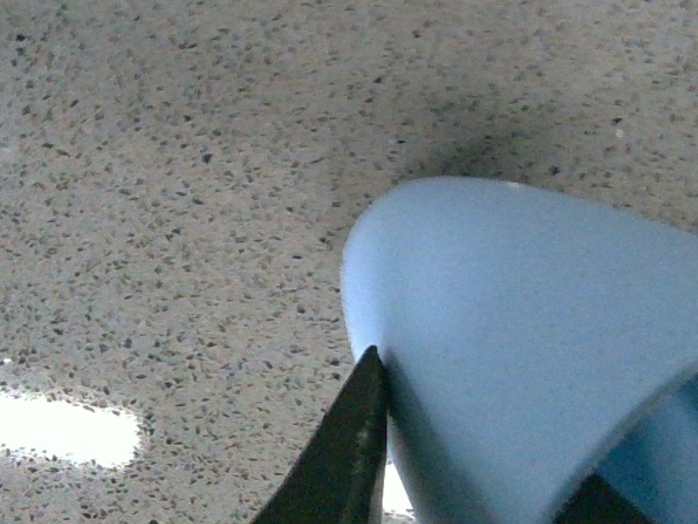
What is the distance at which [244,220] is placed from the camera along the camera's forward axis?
0.563ft

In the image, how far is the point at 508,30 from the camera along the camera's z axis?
0.545 feet

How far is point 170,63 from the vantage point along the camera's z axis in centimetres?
16.5

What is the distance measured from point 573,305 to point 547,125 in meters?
0.119

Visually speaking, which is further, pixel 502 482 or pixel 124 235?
pixel 124 235

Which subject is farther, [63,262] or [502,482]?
[63,262]

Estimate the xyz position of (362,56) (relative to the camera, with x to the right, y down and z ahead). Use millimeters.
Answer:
(4, -63, 166)

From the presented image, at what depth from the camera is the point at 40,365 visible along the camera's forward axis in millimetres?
177

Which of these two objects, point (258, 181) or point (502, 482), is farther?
point (258, 181)

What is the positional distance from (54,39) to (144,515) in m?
0.153

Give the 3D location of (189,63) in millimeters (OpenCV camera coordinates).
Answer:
(-48, -60, 166)

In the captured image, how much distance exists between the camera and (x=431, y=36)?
0.166 metres

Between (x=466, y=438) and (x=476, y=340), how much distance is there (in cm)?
1.3

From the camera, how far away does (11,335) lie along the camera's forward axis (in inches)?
6.89

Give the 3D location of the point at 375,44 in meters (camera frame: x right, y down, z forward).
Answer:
(0.008, -0.067, 0.166)

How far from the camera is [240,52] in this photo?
0.543 ft

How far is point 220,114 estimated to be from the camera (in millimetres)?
168

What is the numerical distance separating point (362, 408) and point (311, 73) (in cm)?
11.8

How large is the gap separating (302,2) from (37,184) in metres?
0.098

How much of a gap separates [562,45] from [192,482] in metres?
0.184

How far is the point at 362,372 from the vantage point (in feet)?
0.294
